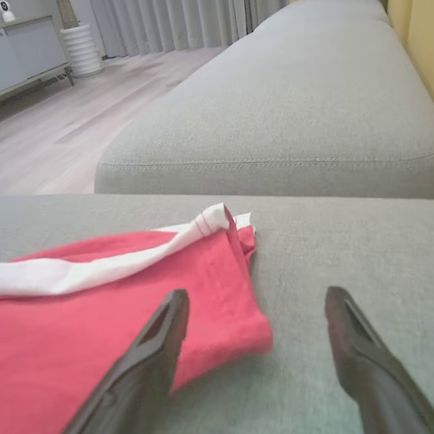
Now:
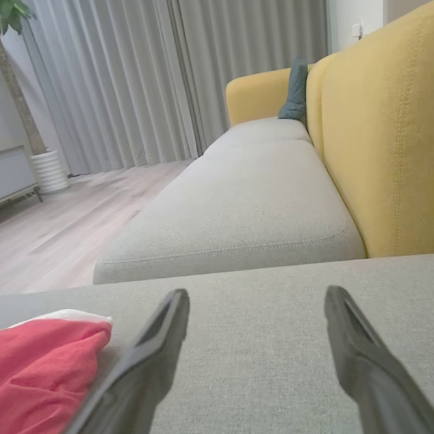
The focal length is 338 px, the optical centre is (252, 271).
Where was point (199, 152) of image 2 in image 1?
[248, 34]
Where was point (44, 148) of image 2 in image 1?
[76, 22]
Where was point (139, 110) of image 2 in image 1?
out of view
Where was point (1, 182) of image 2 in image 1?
[29, 58]
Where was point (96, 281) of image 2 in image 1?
[97, 188]
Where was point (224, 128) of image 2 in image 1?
[281, 5]
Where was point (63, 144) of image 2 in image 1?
[97, 18]
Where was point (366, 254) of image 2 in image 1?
out of view
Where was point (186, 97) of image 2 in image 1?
out of view
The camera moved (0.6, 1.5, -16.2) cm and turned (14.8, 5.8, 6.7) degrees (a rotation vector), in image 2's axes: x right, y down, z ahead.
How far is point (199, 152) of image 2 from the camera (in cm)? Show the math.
In image 1: (248, 34)
Lens distortion: small
Without the rotation = (248, 34) rotated by (-14.8, -5.8, -6.7) degrees = (197, 148)
Parallax in y = 148 − 152 = -4 px, too small to triangulate
Depth by eye ≈ 366.0 cm
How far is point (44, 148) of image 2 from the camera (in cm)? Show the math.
In image 1: (76, 22)
Lens distortion: too large to triangulate
Depth by eye ≈ 319.3 cm
